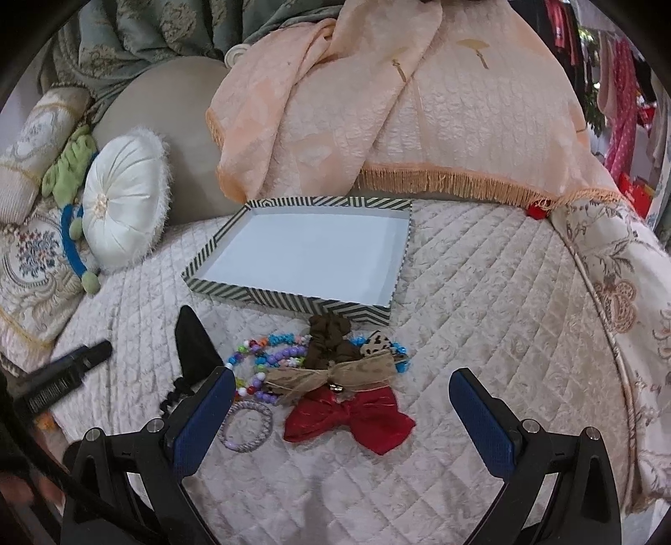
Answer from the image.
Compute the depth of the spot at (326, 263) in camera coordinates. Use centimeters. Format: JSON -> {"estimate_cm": 36.9}
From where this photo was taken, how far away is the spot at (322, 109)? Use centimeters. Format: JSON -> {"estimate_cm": 37.6}
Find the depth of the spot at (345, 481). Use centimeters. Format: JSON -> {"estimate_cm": 18.0}
